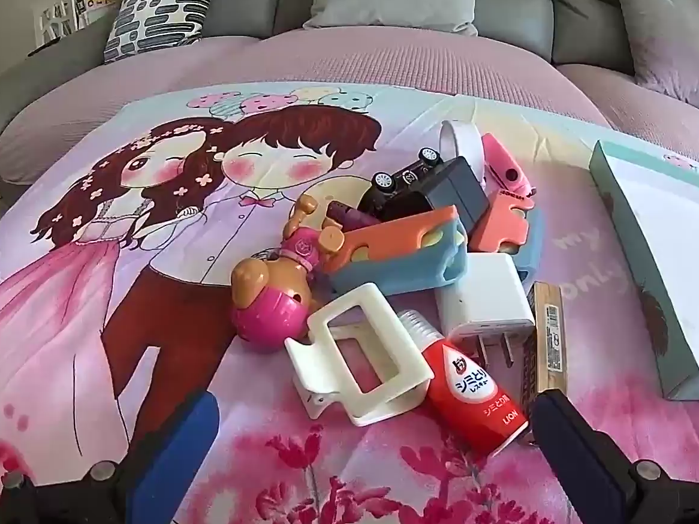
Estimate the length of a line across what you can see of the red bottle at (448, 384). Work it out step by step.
Real size ≈ 2.3 cm
Opposite edges: (431, 401), (473, 361)
Apparent size = √((473 - 431)² + (401 - 361)²) = 58 px
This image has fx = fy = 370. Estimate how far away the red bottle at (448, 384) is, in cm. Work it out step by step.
Distance = focal length × real size / apparent size = 370 × 2.3 / 58 = 14.7 cm
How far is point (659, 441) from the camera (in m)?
0.128
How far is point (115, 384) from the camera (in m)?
0.146
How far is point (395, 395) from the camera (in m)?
0.129
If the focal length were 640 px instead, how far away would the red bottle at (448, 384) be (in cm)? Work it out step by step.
Distance = focal length × real size / apparent size = 640 × 2.3 / 58 = 25.4 cm
